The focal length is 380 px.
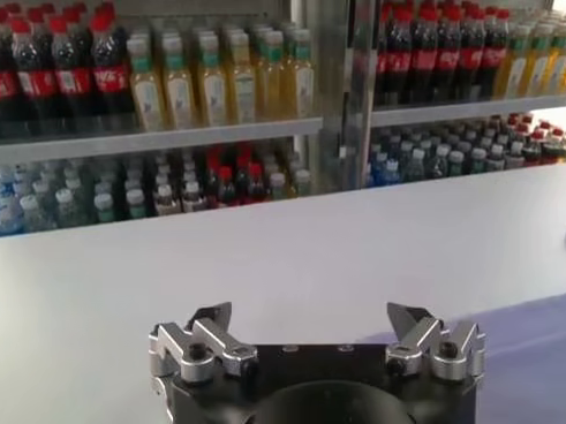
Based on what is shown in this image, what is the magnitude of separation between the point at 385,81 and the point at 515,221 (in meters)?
0.67

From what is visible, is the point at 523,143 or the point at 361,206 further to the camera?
the point at 523,143

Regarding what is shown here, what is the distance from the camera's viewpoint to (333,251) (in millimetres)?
361

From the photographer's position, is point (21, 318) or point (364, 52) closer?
point (21, 318)

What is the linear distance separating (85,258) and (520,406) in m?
0.36

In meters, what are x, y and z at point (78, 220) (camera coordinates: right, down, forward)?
(-0.493, 0.021, 0.919)

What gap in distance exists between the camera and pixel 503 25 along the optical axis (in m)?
0.98

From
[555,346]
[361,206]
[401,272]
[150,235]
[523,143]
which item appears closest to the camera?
[555,346]

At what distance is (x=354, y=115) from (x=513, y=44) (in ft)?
1.80

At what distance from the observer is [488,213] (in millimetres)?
419

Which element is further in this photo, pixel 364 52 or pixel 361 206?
pixel 364 52

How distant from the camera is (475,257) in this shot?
0.35m

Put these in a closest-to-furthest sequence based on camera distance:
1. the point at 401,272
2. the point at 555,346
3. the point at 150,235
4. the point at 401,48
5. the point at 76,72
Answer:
the point at 555,346
the point at 401,272
the point at 150,235
the point at 76,72
the point at 401,48

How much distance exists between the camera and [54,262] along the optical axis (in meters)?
0.35

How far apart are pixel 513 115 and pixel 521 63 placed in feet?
1.08

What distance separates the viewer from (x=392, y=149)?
1.17 metres

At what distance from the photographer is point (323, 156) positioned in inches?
39.73

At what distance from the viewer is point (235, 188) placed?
101.5 cm

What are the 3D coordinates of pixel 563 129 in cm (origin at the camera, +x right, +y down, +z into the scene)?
(92.7, -27.2, 122.4)

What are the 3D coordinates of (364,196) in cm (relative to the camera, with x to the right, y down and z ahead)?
(9.8, -1.9, 45.3)

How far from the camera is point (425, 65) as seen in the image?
38.58 inches

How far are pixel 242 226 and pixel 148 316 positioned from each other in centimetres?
13.8

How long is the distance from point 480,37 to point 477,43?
0.56 inches
